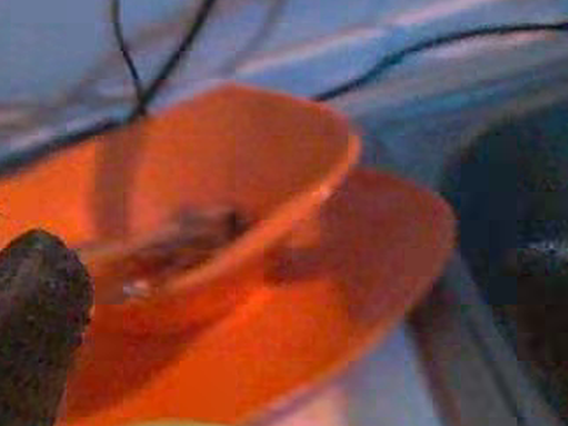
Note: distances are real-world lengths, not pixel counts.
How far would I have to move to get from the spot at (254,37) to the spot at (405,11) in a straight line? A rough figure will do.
I'd say 0.11 m.
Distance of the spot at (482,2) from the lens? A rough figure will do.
The depth is 0.52 m.
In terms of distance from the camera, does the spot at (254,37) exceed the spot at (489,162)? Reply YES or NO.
YES
